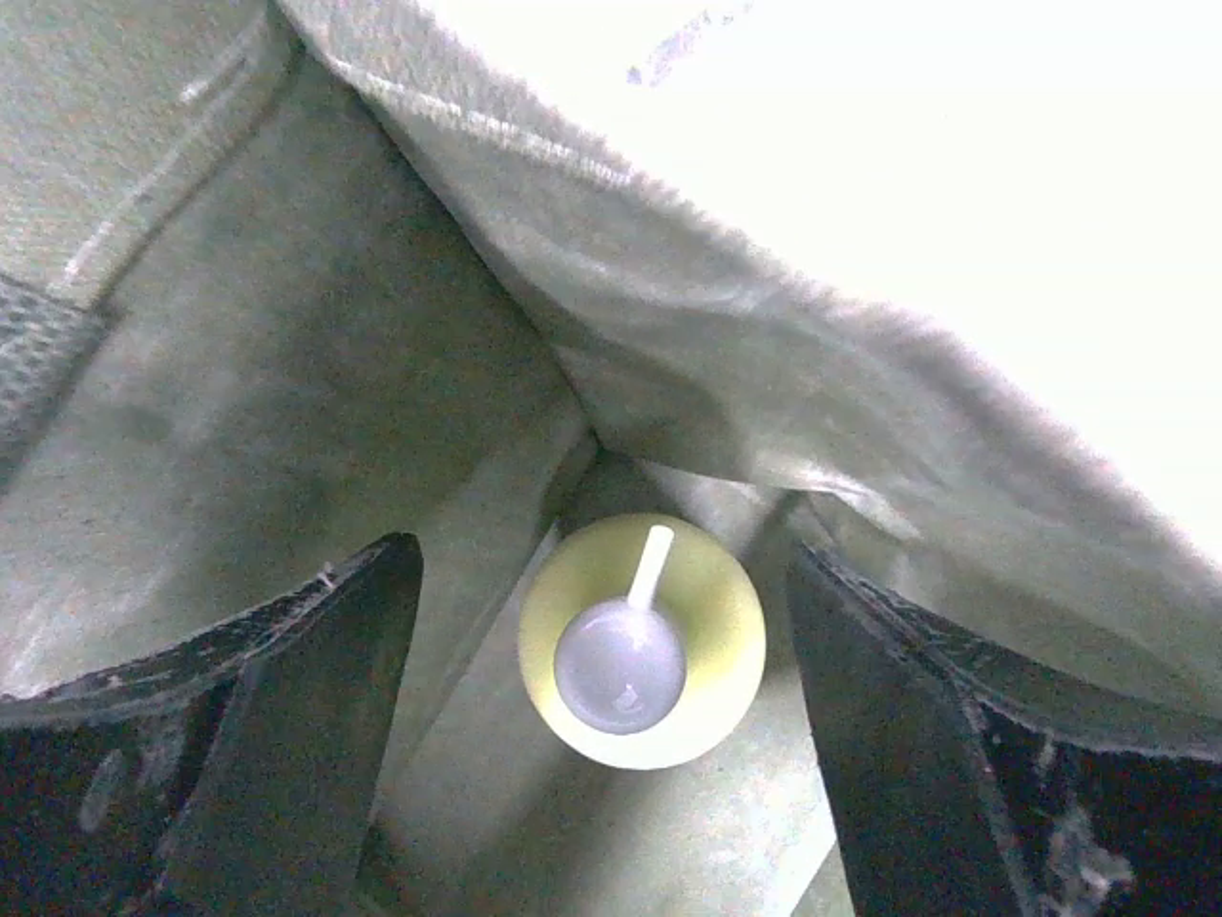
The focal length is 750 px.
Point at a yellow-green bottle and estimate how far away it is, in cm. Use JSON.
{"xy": [722, 616], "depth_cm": 21.4}
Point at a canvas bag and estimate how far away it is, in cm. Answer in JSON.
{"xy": [283, 388], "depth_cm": 11.3}
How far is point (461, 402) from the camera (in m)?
0.174
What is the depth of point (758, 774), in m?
0.321
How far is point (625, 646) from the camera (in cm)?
17.0
